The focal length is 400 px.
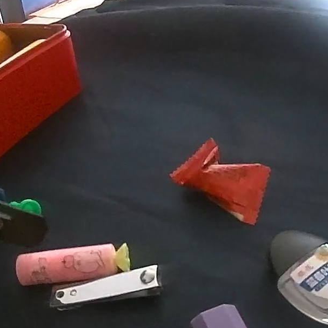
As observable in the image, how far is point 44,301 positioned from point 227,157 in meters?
0.146

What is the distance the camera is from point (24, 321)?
0.185 m

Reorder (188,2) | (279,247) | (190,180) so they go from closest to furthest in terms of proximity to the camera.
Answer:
(279,247)
(190,180)
(188,2)

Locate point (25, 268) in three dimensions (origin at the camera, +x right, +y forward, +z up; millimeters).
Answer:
(-73, 196, -51)

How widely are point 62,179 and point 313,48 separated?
0.769ft

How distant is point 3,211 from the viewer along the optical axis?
17.1cm

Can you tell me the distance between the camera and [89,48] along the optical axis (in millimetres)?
419

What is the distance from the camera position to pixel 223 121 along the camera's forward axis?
0.973 ft

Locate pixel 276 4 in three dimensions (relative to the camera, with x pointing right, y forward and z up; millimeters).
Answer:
(121, 425, 187)

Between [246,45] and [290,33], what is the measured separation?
1.61 inches

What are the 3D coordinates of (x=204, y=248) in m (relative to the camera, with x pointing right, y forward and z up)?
(0.021, 0.209, -0.045)

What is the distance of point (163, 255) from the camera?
0.209m

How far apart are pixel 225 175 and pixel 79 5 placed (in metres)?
2.407

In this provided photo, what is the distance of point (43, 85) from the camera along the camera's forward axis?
32.2cm

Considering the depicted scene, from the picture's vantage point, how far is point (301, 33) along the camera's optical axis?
0.332m

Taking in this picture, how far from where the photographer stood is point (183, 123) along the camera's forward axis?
30.1 centimetres

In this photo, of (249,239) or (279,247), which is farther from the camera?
(249,239)

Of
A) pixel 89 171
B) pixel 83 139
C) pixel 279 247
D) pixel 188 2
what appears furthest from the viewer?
pixel 188 2

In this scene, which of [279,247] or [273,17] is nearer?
[279,247]

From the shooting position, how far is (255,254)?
20.1 centimetres

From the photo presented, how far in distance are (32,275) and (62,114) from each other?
0.572 feet

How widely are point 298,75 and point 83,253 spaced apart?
0.235 meters

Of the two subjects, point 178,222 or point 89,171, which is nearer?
point 178,222
